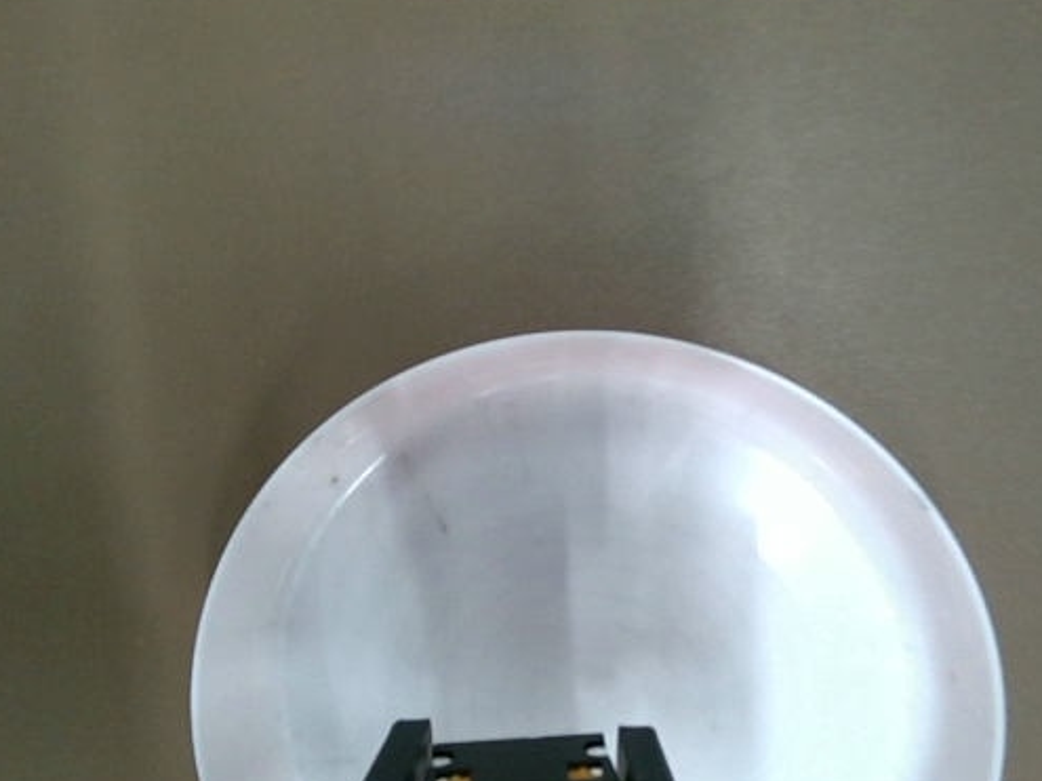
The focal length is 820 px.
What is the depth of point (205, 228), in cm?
18.9
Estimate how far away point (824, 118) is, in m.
0.180
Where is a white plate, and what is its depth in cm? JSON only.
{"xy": [554, 531], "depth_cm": 19.3}
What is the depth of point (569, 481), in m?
0.190
